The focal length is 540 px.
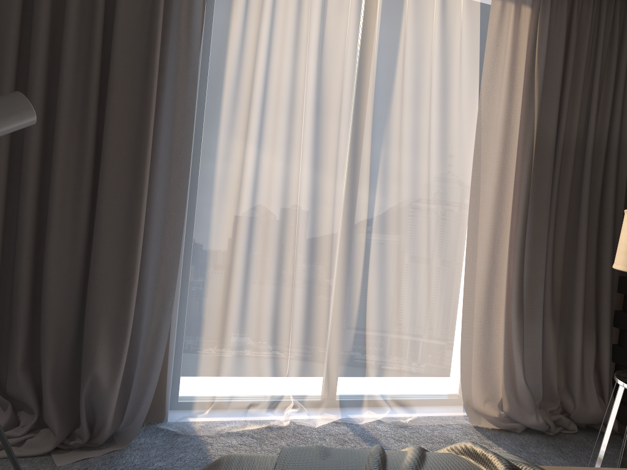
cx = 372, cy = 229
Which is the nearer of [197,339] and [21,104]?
[21,104]

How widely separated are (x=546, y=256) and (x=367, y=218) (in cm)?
107

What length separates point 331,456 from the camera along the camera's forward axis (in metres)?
1.18

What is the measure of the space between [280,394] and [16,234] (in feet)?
4.48

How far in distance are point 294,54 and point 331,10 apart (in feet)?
0.92

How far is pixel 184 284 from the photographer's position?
253 centimetres

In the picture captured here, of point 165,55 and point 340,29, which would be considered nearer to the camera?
point 165,55

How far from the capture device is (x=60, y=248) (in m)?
2.23

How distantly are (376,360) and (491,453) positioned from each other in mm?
1761

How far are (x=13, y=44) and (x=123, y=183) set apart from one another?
26.7 inches

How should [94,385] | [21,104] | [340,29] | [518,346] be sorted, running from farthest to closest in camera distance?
[518,346], [340,29], [94,385], [21,104]

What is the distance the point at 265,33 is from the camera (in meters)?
2.59

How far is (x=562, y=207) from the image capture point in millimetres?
3069

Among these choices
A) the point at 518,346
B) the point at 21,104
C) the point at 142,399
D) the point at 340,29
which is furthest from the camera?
the point at 518,346

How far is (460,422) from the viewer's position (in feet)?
9.81

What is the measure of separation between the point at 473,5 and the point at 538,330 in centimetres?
180

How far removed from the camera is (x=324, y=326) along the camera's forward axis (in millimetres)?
2706

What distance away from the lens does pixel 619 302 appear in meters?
3.23

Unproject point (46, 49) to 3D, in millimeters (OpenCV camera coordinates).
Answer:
(-1335, -736, 2204)

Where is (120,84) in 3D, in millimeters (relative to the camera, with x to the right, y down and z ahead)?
(-1067, -616, 2278)

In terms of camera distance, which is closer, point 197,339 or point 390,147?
point 197,339

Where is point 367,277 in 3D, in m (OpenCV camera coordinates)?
(-0.03, 0.25, 2.83)

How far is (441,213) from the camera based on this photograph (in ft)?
9.63
